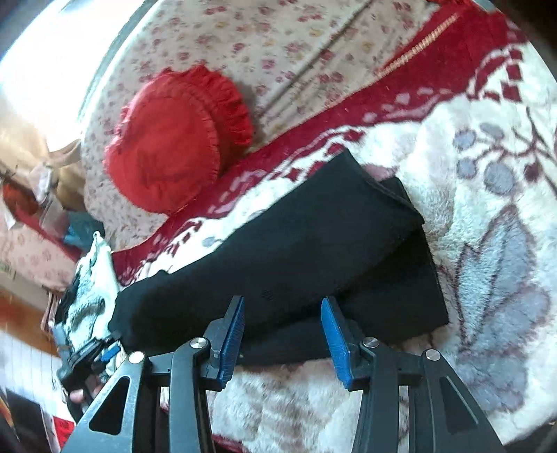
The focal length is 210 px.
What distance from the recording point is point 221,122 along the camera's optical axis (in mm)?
346

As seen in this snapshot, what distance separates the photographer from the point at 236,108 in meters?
0.345

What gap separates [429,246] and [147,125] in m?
0.475

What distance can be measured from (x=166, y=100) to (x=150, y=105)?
0.034 m

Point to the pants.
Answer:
(279, 251)

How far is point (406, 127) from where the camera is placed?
158 millimetres

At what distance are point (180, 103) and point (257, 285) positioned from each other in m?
0.363

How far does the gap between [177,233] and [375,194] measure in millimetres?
365

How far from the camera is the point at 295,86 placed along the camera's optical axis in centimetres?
32.9

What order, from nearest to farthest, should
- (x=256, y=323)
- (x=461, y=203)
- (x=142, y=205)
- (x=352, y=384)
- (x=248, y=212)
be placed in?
1. (x=352, y=384)
2. (x=461, y=203)
3. (x=256, y=323)
4. (x=248, y=212)
5. (x=142, y=205)

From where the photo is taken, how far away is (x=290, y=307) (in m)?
0.140

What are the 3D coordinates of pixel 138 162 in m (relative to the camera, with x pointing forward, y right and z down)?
(0.375, -0.314, -0.185)

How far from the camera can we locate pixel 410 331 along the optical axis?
0.327 ft

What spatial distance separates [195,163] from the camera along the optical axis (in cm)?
39.0

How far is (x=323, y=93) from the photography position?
1.089 feet

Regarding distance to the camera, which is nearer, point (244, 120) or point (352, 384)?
point (352, 384)

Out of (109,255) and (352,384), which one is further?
(109,255)

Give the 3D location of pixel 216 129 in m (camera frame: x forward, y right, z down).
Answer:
(0.347, -0.118, -0.219)
